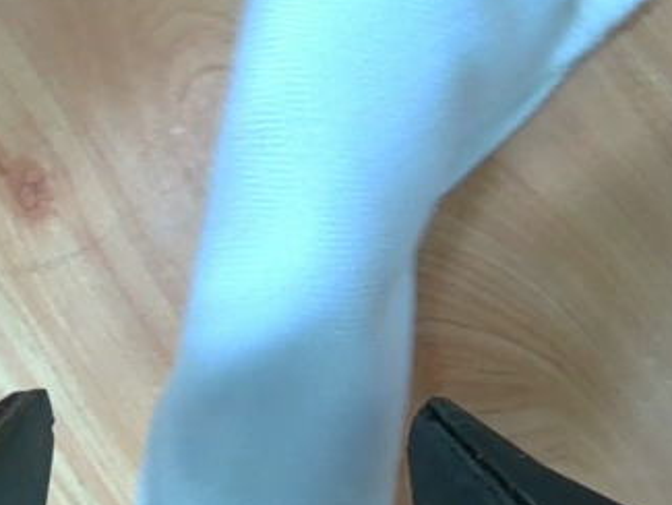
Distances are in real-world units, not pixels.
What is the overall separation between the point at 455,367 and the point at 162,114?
82 mm

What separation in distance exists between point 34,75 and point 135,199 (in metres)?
0.037

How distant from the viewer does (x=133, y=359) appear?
200mm

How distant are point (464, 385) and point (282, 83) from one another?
7.6 centimetres

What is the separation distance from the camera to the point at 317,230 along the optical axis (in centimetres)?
14.7

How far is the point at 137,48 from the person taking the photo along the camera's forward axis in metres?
0.191

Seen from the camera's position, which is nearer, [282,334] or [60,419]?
[282,334]

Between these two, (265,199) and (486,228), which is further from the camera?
(486,228)

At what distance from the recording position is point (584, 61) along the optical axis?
0.569 feet

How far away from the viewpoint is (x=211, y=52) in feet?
0.616

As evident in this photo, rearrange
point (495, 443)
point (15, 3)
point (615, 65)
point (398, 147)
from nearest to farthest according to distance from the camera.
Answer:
1. point (495, 443)
2. point (398, 147)
3. point (615, 65)
4. point (15, 3)

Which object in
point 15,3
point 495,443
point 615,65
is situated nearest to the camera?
point 495,443

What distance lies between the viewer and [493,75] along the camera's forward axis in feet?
0.509

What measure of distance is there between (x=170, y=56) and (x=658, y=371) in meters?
0.117

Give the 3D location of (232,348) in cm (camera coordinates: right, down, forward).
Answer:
(-1.8, 1.6, 15.0)

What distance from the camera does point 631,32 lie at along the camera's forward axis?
171 mm

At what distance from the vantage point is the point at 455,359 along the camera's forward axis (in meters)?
0.185

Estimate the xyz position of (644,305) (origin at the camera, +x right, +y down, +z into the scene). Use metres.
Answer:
(0.058, 0.010, 0.176)

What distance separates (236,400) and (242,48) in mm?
59

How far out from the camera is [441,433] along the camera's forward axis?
0.124 metres

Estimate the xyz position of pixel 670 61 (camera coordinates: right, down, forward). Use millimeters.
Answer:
(59, -34, 171)

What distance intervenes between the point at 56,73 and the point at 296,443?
0.102m

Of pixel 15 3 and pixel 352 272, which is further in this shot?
pixel 15 3
